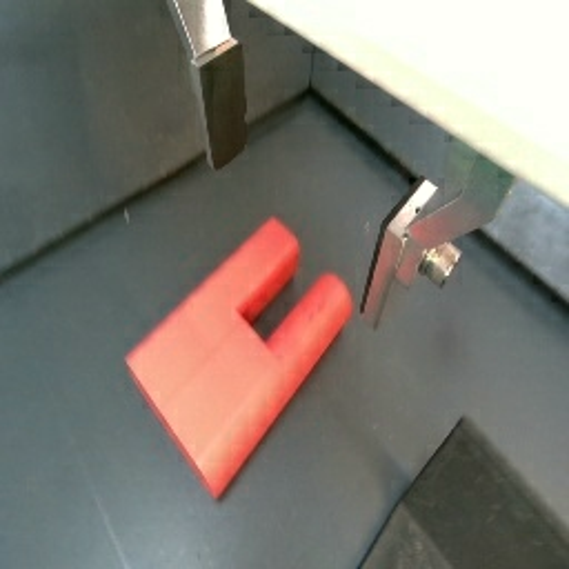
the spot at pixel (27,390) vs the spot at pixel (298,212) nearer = The spot at pixel (27,390)
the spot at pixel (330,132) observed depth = 28.8 centimetres
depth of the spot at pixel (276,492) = 16.0 centimetres
